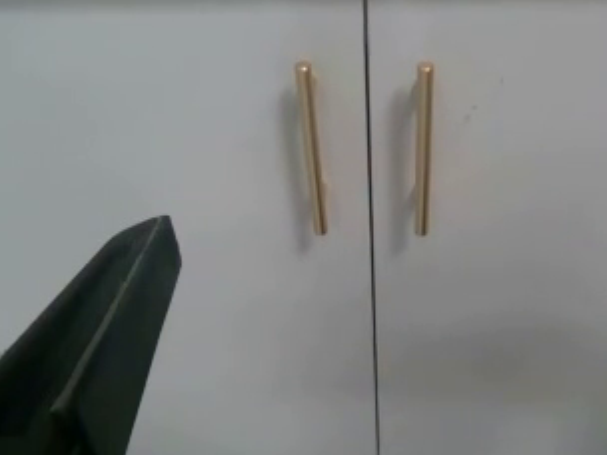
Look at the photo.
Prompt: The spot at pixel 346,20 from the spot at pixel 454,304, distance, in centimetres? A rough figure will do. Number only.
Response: 25

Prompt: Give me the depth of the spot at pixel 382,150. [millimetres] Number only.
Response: 429

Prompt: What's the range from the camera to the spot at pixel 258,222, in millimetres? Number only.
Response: 477

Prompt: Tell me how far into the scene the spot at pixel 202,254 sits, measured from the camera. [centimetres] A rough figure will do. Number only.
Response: 50

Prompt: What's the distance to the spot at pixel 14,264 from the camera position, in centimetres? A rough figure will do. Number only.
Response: 53

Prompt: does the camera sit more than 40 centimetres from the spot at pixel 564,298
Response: Yes

